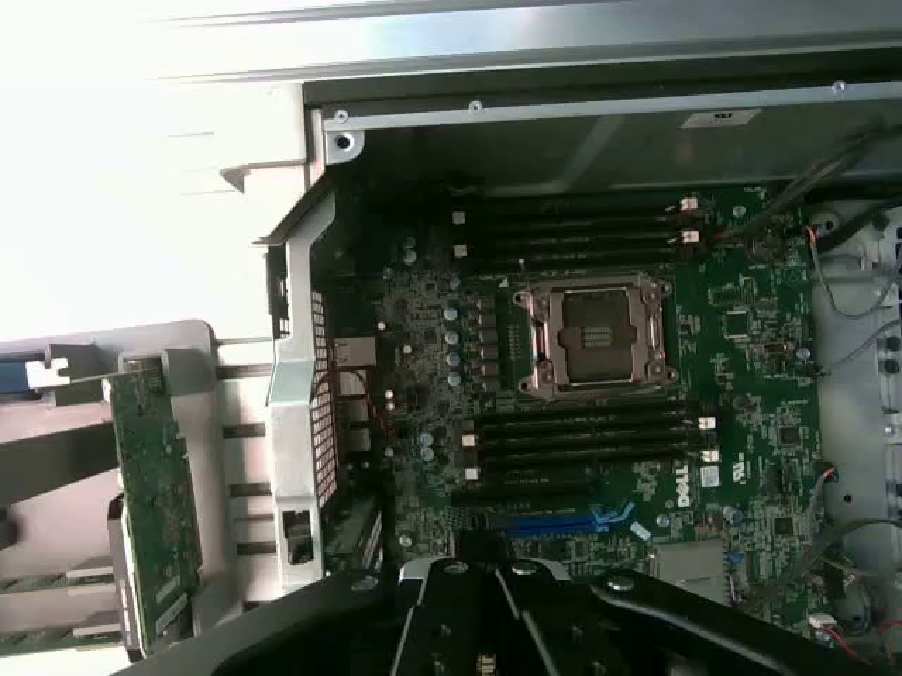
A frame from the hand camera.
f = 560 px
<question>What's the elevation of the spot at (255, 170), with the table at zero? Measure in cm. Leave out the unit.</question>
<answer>16.0</answer>
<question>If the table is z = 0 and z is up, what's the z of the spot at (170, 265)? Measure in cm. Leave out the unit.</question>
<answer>0.0</answer>
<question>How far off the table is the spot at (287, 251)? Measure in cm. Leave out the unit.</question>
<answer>14.7</answer>
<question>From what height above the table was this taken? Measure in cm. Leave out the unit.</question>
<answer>36.4</answer>
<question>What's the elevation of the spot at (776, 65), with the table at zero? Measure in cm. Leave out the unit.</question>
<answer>14.2</answer>
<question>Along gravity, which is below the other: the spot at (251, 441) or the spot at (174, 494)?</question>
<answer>spot at (251, 441)</answer>
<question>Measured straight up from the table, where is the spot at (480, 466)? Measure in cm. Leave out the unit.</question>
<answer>1.6</answer>
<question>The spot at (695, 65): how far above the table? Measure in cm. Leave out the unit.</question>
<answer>14.0</answer>
